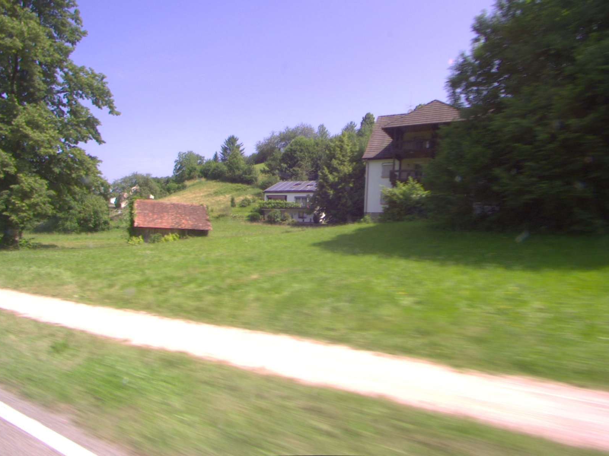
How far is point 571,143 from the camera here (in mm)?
13195

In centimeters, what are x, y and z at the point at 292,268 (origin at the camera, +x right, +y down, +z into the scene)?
(-36, 129, 1220)

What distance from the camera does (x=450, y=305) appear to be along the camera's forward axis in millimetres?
7228

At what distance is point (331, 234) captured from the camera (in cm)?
2697

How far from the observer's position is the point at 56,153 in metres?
29.4

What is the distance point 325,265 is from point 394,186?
26759 mm

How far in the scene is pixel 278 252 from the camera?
18083mm

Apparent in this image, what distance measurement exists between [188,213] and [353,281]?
93.6 feet

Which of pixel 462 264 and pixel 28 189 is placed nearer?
pixel 462 264

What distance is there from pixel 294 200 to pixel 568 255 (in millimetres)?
67337

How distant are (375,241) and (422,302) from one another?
43.2 ft

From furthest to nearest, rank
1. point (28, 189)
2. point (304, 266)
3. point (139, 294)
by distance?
1. point (28, 189)
2. point (304, 266)
3. point (139, 294)

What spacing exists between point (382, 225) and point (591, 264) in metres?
18.0

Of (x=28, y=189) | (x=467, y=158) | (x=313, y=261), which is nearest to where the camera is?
(x=313, y=261)

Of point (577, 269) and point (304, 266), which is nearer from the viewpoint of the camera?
point (577, 269)

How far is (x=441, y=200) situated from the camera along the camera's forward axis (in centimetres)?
1954

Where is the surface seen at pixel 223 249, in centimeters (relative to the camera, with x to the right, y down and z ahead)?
(-467, 123, 2195)

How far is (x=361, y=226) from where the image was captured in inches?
1230

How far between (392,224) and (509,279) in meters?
19.7

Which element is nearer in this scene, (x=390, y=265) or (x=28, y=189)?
(x=390, y=265)

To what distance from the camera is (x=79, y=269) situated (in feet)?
47.9

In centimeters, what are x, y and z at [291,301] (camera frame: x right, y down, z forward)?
(-26, 144, 764)

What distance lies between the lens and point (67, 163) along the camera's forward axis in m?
32.2
